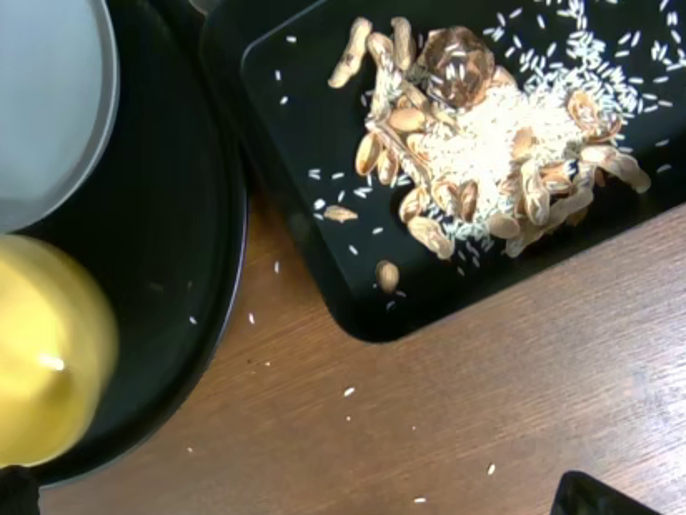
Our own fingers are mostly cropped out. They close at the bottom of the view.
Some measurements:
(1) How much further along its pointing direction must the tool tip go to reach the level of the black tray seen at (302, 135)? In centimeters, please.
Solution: Around 23.9 centimetres to go.
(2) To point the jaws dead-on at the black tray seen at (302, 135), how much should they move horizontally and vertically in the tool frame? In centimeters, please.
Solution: The gripper should go 0.4 centimetres right and 2.9 centimetres up.
